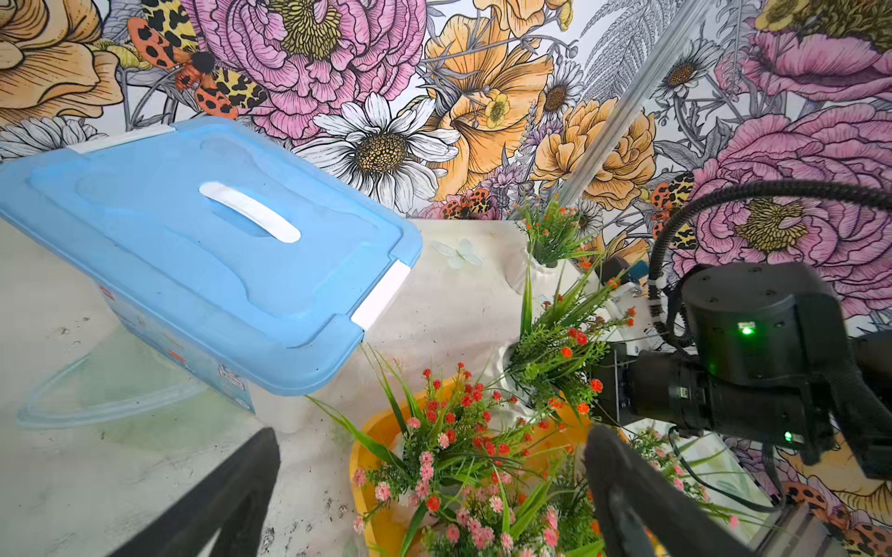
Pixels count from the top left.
[request] Left or right of the gripper: the blue-lidded box at column 246, row 262?
[reply] left
[request] Is the gripper currently to the right of the white handle at column 218, row 192, so that it must move left? Yes or no?
[reply] yes
[request] How far does the TCP still need to travel forward to reach the level of the white handle at column 218, row 192? Give it in centimeters. Just the number.
[reply] 25.9
[request] Still short of the blue-lidded box at column 246, row 262 after the jaws advance 50 cm straight ahead? Yes or no?
[reply] no
